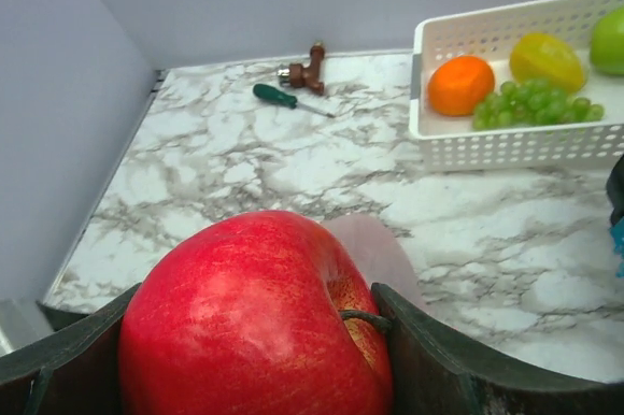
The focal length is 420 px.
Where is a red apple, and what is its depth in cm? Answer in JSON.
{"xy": [256, 394], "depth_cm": 8.5}
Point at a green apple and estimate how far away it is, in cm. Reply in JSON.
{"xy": [608, 30], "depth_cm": 49.5}
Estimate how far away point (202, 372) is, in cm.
8.7
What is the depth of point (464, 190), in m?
0.537
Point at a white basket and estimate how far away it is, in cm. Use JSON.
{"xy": [486, 33], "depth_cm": 57.4}
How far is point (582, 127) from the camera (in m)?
0.436
